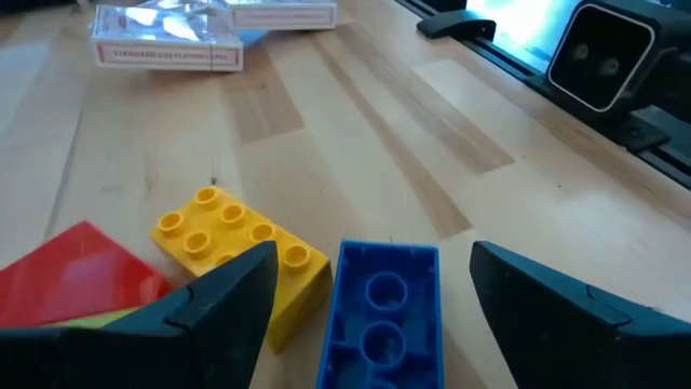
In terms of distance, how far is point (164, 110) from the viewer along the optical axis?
0.738 feet

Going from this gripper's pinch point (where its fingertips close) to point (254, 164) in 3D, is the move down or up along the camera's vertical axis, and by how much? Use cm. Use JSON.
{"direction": "up", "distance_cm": 3.6}

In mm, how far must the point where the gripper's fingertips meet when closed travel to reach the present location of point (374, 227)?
43

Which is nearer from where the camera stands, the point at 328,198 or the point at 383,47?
the point at 328,198

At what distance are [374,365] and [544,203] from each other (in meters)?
0.11

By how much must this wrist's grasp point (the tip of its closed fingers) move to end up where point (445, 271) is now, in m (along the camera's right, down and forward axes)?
(0.028, 0.010, 0.026)

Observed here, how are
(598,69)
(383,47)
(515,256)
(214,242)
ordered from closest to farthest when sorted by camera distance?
(515,256)
(214,242)
(598,69)
(383,47)

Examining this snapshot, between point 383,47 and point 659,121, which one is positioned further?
point 383,47

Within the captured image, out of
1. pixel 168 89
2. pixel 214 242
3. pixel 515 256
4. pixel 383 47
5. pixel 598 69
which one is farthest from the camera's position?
pixel 383 47

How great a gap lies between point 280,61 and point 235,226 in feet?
0.60

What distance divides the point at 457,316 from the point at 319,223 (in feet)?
0.22

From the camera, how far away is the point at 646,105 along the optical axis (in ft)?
0.56

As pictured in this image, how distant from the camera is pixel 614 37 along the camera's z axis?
16.2cm

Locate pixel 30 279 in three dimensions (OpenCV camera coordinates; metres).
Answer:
(-0.095, 0.024, 0.104)

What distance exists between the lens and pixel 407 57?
0.26 meters

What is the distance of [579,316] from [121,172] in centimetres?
20.7

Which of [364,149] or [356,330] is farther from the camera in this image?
[364,149]

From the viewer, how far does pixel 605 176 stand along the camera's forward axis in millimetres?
165

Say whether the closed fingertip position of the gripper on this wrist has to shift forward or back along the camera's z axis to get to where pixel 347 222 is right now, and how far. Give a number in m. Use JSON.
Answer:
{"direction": "forward", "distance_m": 0.045}

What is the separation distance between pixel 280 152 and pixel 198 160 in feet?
0.15

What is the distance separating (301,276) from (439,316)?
4.3cm

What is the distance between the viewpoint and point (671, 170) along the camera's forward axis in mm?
165

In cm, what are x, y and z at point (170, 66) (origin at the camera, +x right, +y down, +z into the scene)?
(-12.1, -8.9, 23.7)

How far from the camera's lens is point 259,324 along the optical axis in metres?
0.09

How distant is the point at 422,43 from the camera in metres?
0.27

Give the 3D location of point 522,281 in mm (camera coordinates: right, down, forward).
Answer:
(41, 20, 81)

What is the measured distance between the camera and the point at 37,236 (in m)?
0.16
